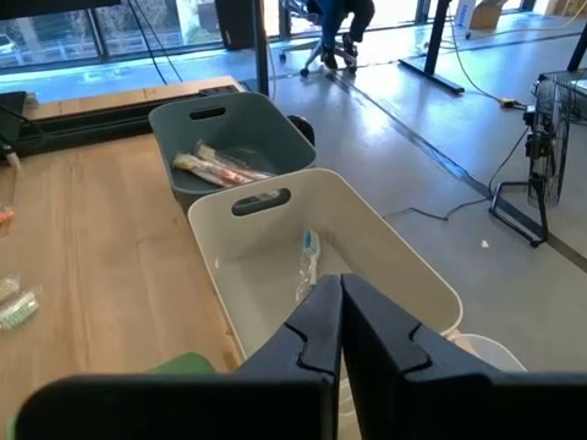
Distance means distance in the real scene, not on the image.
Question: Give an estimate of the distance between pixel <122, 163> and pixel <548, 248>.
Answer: Somewhere around 169.5 centimeters.

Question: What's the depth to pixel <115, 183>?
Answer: About 49.2 centimeters.

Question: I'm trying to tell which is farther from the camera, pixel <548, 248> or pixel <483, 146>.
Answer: Pixel <483, 146> is the farther one.

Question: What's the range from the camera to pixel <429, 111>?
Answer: 260.4 centimeters or so.

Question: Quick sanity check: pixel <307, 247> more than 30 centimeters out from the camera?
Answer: yes

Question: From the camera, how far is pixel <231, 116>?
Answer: 52.0 centimeters from the camera.

